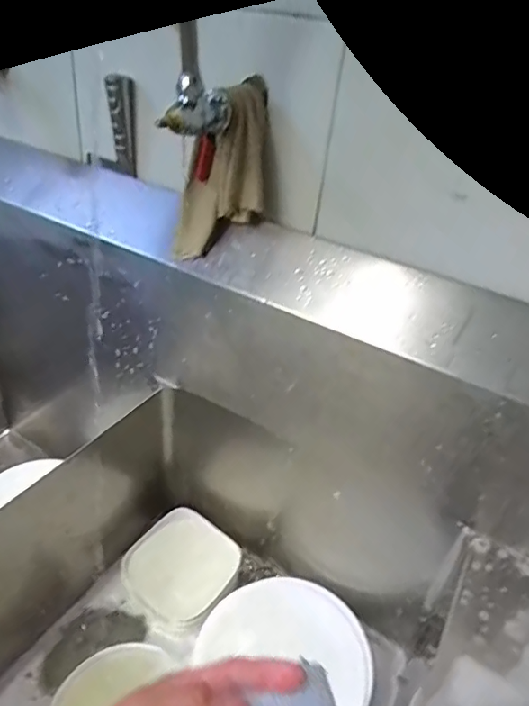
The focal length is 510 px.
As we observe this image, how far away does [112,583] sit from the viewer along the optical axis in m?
0.762

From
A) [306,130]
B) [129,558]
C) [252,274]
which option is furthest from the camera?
[129,558]

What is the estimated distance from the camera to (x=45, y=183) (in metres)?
0.808

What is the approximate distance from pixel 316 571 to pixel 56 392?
0.684 metres

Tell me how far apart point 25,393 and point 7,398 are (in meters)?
0.043

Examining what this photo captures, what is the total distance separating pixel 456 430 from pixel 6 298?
77.3cm

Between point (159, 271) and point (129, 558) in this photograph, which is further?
point (129, 558)

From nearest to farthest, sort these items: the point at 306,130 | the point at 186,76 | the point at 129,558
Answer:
the point at 186,76 → the point at 306,130 → the point at 129,558

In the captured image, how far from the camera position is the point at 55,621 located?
2.359ft

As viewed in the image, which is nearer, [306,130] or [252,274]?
[306,130]

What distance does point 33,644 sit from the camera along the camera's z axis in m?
0.704

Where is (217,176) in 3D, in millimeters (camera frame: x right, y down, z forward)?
(-56, -208, 600)

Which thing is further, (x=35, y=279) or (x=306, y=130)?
(x=35, y=279)

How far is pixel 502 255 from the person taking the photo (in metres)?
0.613

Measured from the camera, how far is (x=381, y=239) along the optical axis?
60.4cm

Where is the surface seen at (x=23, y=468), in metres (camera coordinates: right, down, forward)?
(-0.455, 0.218, 0.957)

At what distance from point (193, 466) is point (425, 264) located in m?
0.473

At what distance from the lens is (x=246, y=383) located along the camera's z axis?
64.5 centimetres

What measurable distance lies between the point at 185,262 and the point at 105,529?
1.434 feet

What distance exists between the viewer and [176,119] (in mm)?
490

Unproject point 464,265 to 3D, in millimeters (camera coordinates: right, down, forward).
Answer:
(242, -106, 611)

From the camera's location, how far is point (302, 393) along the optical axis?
0.625 m

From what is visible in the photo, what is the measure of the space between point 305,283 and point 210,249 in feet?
0.445
